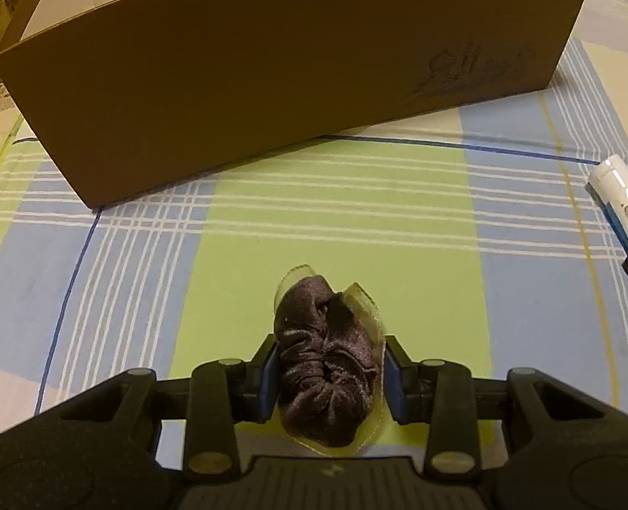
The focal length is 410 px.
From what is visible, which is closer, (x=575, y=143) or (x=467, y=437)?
(x=467, y=437)

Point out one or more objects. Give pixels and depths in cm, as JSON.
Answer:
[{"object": "dark purple scrunchie", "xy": [327, 364], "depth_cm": 13.6}, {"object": "table", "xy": [509, 202], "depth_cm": 22.0}, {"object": "open brown cardboard box", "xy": [287, 69], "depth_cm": 19.2}]

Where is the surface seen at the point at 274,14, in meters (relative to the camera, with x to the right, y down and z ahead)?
(-0.018, -0.106, 0.161)

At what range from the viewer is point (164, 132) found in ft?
0.652

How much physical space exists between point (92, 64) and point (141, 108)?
0.036m

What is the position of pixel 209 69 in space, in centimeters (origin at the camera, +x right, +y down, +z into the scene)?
(-5.0, -8.6, 17.6)

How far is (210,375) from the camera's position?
3.88 inches

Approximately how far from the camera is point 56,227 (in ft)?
0.733

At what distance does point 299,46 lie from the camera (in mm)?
181

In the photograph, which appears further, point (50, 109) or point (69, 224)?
point (69, 224)

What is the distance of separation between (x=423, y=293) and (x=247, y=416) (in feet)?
0.383

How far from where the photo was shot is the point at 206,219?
0.222 metres

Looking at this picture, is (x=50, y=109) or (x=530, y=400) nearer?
(x=530, y=400)

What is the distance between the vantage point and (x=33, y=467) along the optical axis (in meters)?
0.051

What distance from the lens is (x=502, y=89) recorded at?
255 mm

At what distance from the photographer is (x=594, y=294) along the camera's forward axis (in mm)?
188

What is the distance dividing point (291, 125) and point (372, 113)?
0.052m

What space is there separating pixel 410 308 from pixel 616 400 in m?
0.121
